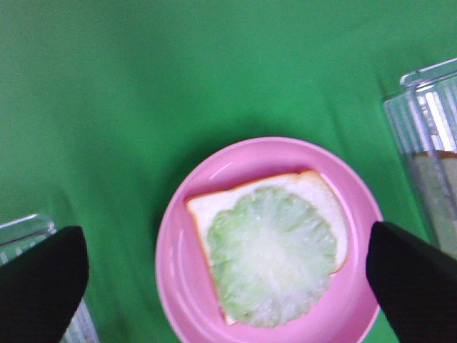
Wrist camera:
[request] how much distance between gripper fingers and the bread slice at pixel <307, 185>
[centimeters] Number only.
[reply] 20.8
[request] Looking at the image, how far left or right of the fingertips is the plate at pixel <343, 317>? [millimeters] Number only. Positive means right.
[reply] 110
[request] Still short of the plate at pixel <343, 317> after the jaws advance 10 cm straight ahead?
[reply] Yes.
